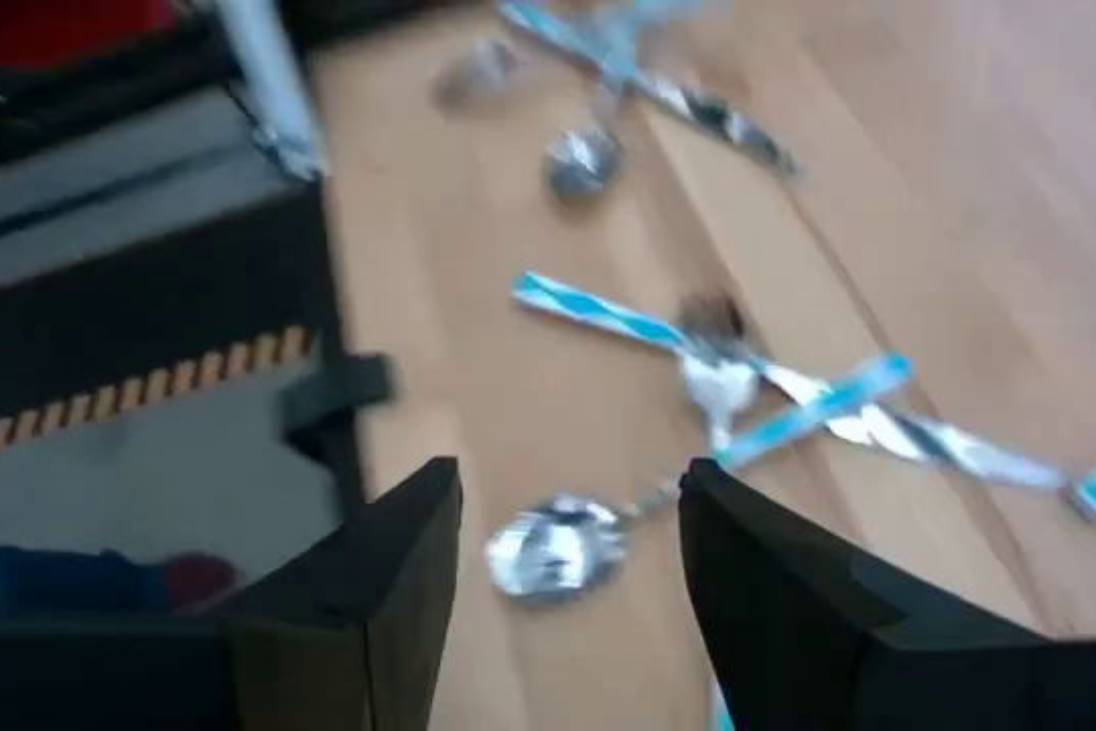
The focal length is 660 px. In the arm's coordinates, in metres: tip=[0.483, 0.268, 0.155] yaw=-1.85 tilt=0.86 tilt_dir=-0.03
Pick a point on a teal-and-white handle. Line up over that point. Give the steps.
Teal-and-white handle: pixel (549, 295)
Where the gripper would land: (652, 601)
Error right in the picture ≈ -0.033 m
Error up in the picture ≈ 0.132 m
Picture right, in the arm's axes = (cos(yaw), sin(yaw)) = (cos(-1.85), sin(-1.85)) = (-0.276, -0.961)
Picture up, in the arm's axes = (-sin(yaw), cos(yaw)) = (0.961, -0.276)
Move = error right × picture right + error up × picture up = -0.033 × (-0.276, -0.961) + 0.132 × (0.961, -0.276) = (0.136, -0.005) m
Goal = tip + move = (0.483, 0.268) + (0.136, -0.005) = (0.619, 0.263) m
Length of the move = √(0.136² + (-0.005)²) = 0.136 m
Lined up before moving (within 0.02 m)? 0.136 ≥ 0.02, so no
